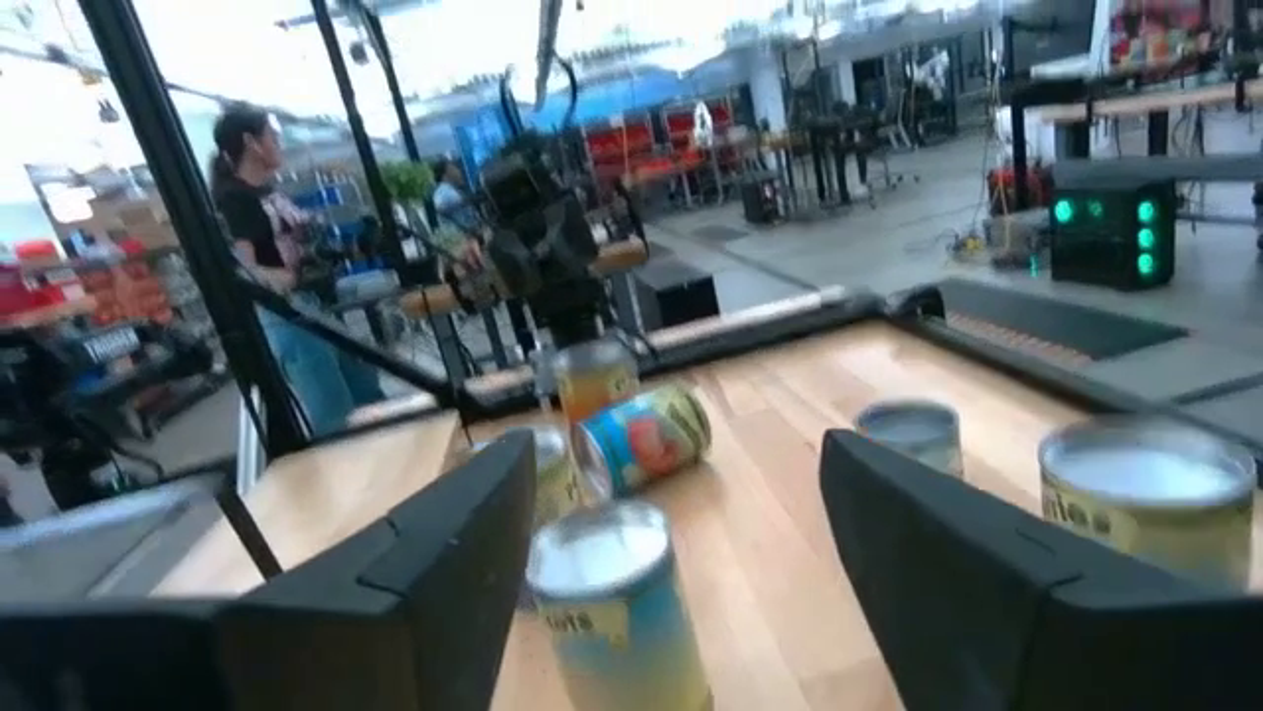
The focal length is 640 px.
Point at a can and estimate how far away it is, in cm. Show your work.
Position in the image: (602, 579)
Edges: (552, 633), (686, 599)
Span in the image = √((686 − 552)² + (633 − 599)²) = 138 px
Real span ≈ 5.9 cm
Depth = focal length × real span ÷ span in the image = 640 × 5.9 ÷ 138 = 27.4 cm
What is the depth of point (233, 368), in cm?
70.8
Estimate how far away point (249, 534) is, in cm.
24.3
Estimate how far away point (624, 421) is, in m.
0.508
